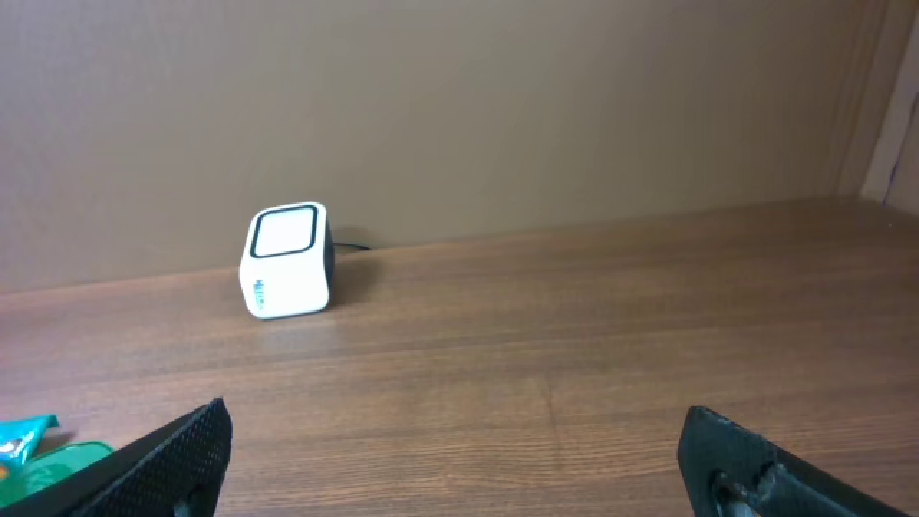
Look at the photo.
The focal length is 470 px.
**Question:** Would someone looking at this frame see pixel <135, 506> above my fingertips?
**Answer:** no

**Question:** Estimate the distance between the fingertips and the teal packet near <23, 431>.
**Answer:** 17.3 in

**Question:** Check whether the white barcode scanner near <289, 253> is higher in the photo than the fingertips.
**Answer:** yes

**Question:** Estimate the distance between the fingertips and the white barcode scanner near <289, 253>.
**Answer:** 17.3 in

